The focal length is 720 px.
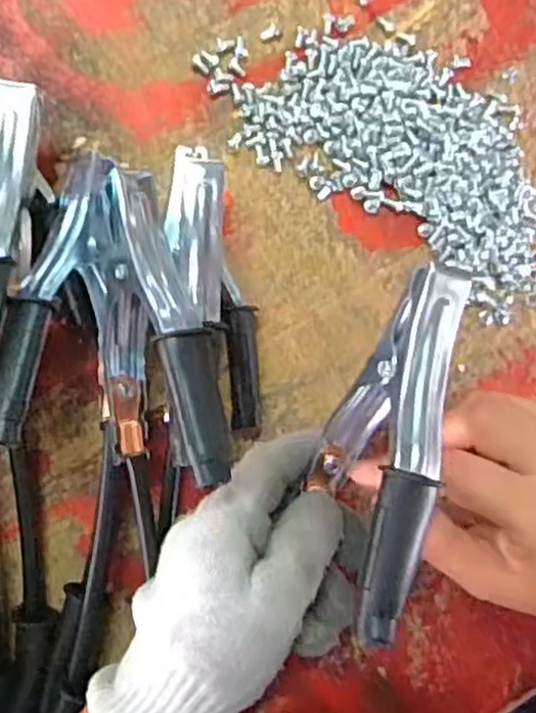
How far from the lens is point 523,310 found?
0.419m

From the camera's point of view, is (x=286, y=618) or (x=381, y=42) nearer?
(x=286, y=618)

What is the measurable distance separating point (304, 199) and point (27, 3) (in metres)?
0.178

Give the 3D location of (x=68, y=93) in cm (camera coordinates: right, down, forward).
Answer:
(-10.5, -13.8, 36.7)

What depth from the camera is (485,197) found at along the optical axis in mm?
403

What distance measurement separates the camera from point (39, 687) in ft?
1.168

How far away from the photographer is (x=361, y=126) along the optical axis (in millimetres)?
389

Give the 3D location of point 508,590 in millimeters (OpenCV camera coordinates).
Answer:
(97, 95, 304)

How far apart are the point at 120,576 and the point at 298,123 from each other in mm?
259

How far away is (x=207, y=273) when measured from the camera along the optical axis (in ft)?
1.061

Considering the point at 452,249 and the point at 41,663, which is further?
the point at 452,249

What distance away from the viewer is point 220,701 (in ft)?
0.974

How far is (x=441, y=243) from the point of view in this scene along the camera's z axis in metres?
0.404

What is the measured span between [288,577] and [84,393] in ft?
0.485

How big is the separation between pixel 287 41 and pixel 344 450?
22.0cm

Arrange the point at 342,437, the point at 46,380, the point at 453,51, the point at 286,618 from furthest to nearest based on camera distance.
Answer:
the point at 453,51, the point at 46,380, the point at 342,437, the point at 286,618

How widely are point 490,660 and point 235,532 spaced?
20.0 cm

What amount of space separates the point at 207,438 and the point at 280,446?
0.051m

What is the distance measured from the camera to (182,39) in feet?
1.242

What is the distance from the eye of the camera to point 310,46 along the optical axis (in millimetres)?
388

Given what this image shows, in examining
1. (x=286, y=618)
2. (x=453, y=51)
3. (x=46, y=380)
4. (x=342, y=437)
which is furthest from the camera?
(x=453, y=51)

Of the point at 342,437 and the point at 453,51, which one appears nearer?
the point at 342,437

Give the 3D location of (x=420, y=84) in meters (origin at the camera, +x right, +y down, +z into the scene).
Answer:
(0.082, -0.148, 0.398)
